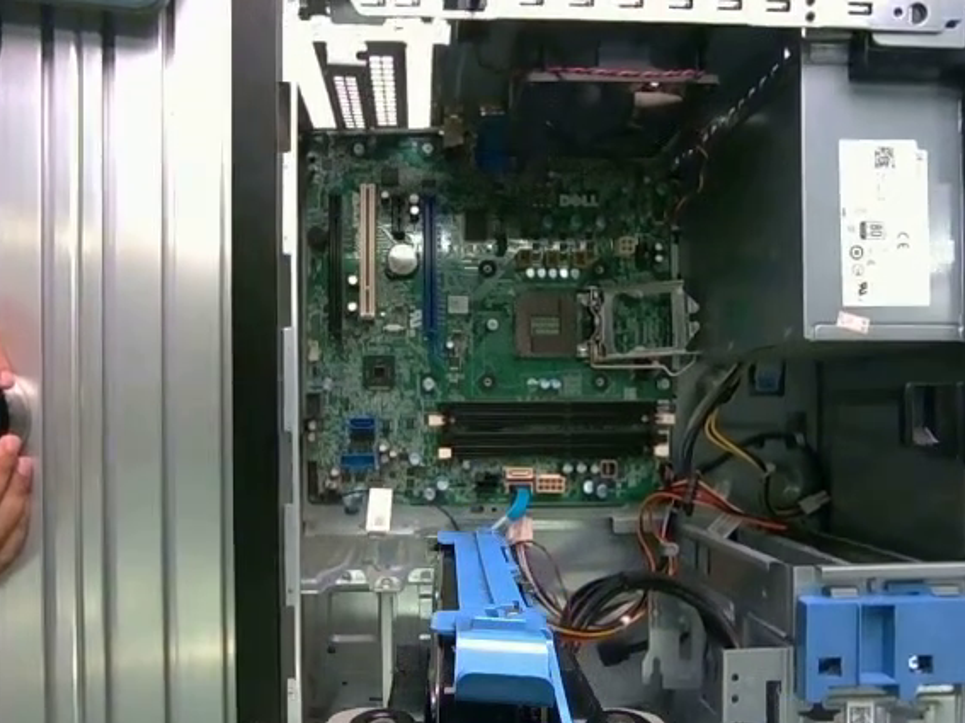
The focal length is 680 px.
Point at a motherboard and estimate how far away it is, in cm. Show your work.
Location: (494, 315)
Opposite edges: (495, 174), (495, 500)
Size in pixels = 500 - 174 = 326 px
True size ~ 21.6 cm
Depth = focal length * true size / size in pixels = 680 * 21.6 / 326 = 45.1 cm
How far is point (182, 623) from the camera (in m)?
0.46
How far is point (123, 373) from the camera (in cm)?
45.2
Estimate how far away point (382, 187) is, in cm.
44.0
